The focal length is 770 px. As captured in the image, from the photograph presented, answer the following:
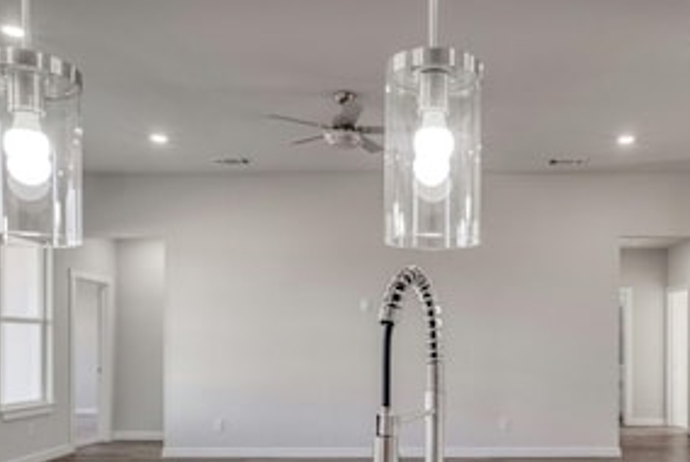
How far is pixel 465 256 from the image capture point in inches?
287

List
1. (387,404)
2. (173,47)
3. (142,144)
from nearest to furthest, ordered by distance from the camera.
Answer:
(387,404) → (173,47) → (142,144)

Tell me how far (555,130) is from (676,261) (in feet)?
15.5

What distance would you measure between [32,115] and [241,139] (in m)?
5.29

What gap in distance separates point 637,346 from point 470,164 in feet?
31.1

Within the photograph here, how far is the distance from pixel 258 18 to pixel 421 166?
3136 mm

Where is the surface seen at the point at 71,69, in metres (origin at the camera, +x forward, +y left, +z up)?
(1.29, 0.41, 0.24)

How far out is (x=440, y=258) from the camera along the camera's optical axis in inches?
281

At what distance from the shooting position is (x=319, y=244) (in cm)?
756

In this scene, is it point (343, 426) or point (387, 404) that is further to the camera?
point (343, 426)

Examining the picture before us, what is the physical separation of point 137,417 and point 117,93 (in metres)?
4.69

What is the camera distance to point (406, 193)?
1210mm

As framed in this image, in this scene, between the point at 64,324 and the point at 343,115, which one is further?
the point at 64,324

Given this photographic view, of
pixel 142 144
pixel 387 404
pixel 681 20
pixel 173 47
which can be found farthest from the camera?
pixel 142 144

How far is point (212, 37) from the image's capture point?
4.44 m

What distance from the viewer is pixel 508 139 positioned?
6175mm

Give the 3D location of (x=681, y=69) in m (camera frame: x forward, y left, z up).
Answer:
(4.54, -2.01, 0.95)

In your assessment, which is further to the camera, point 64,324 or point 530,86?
point 64,324

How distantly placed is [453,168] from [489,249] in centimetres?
623

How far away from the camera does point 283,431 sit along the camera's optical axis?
24.1 ft

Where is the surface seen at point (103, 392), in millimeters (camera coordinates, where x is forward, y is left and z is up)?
(8867, 2696, -1859)

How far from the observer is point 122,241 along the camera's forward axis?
9426mm

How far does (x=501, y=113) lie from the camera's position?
5.49 m
